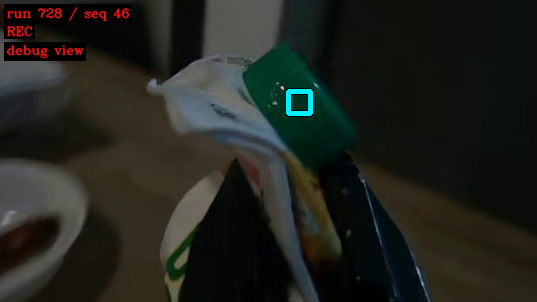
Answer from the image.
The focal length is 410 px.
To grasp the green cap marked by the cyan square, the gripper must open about 1.2 cm.
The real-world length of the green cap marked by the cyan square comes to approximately 2.5 cm.
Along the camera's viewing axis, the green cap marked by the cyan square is 7.6 cm out.
